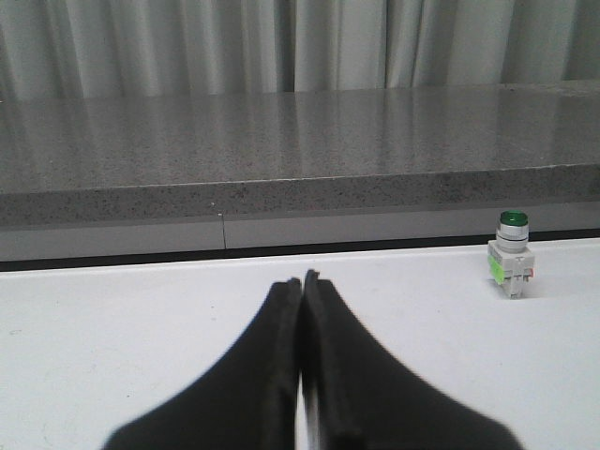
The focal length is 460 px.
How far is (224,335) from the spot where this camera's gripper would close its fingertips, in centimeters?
30.8

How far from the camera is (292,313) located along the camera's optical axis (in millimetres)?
93

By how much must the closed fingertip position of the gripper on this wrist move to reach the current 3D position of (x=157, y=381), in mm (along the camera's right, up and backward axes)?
(-109, -101, -242)

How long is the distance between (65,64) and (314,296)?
1125mm

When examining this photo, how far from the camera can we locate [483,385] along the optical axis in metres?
0.349

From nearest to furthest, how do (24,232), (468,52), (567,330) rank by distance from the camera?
1. (567,330)
2. (24,232)
3. (468,52)

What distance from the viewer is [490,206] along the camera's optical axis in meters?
0.526

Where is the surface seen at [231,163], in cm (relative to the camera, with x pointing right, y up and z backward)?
(-8.4, 5.1, -55.7)

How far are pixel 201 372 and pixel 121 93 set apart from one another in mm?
872

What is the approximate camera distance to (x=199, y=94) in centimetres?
105.8

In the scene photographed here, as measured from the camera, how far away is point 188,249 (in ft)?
1.748

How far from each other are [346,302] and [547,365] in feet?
0.571

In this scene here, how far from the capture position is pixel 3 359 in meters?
0.381

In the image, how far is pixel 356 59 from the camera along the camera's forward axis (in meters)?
1.031

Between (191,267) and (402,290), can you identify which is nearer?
(402,290)

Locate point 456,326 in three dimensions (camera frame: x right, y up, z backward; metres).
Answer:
(0.138, -0.107, -0.412)

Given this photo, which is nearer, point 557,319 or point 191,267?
point 557,319

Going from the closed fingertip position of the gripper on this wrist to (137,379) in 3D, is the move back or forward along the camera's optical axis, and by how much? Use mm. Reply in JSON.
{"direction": "forward", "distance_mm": 244}

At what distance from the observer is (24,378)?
1.188 feet

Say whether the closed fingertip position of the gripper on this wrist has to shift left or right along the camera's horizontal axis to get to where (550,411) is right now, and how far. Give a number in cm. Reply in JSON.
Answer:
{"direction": "right", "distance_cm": 17.5}

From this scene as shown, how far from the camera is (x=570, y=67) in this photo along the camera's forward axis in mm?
1138

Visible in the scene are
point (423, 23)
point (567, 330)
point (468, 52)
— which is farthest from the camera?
point (468, 52)

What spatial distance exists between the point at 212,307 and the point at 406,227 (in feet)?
0.784

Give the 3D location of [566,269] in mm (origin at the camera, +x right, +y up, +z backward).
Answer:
(280, -67, -492)

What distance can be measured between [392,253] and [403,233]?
0.089 ft

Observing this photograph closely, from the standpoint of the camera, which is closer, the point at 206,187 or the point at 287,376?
the point at 287,376

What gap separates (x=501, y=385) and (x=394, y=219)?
0.222 meters
